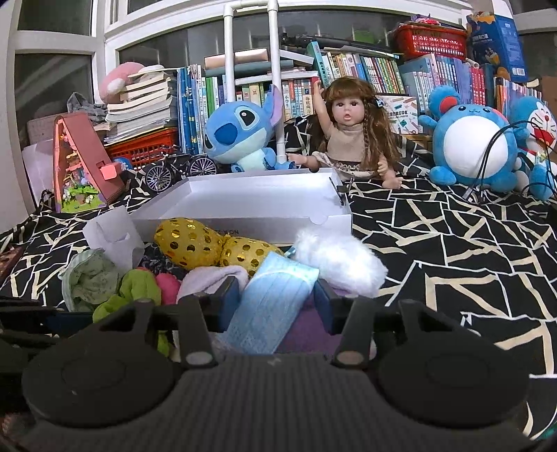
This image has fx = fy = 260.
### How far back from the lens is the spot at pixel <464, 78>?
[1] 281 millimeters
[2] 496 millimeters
[2] 496 millimeters

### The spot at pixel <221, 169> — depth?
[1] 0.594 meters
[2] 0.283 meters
[1] 0.594 meters

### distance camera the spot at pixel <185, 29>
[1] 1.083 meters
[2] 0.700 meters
[2] 0.700 meters

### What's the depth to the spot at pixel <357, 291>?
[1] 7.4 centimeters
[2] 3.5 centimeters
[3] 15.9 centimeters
[3] 15.9 centimeters

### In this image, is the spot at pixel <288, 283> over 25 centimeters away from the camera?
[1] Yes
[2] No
[2] No

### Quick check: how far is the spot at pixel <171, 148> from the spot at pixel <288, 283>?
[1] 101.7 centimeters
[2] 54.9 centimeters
[2] 54.9 centimeters

